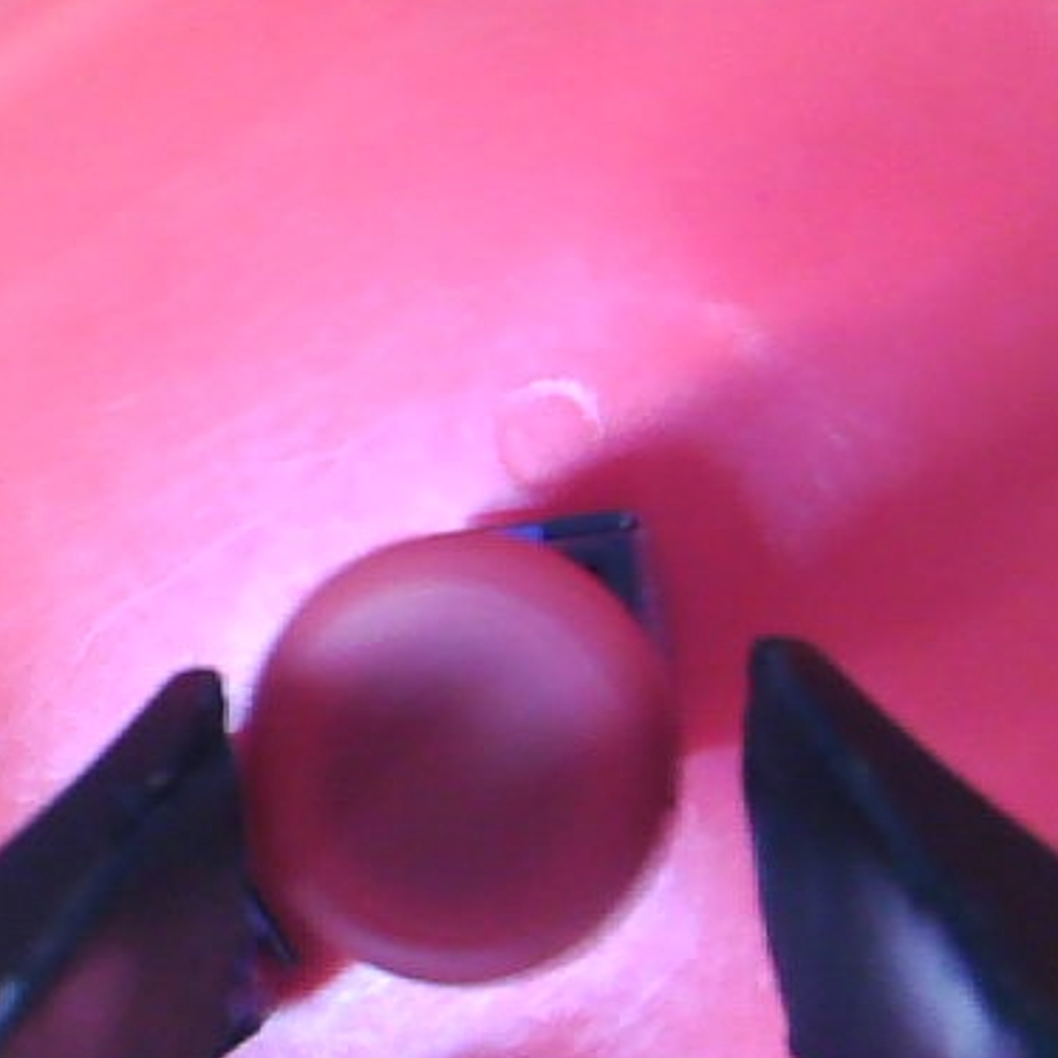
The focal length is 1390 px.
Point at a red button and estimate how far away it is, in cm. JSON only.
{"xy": [471, 759], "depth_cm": 11.6}
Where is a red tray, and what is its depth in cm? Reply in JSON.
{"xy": [148, 162], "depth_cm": 21.2}
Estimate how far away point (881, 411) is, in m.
0.187
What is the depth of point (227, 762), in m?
0.104
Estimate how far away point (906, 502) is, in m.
0.186
